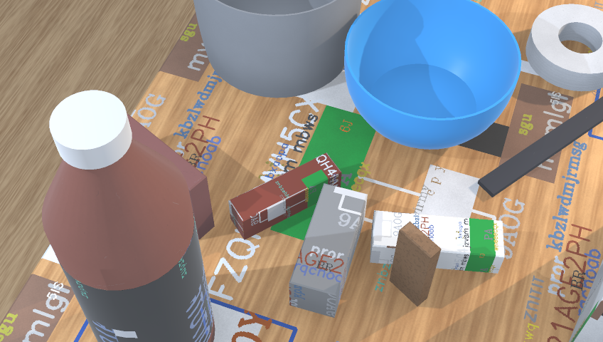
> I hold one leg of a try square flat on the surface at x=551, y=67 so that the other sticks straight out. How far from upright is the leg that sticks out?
89 degrees
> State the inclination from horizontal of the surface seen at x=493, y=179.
0 degrees
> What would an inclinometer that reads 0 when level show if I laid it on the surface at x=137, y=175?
63 degrees
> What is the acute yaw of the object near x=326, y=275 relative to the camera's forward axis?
17 degrees
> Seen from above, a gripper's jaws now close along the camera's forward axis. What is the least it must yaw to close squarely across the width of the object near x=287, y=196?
31 degrees
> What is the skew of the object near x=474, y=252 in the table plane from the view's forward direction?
85 degrees
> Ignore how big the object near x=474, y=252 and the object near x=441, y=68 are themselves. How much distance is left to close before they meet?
2 inches
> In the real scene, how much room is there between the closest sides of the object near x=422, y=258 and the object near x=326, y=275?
1 inch
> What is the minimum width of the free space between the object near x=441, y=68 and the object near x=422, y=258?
3 inches
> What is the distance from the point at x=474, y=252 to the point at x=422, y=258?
2 inches
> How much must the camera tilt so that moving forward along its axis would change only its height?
35 degrees
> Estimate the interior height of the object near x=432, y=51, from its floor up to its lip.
2 inches
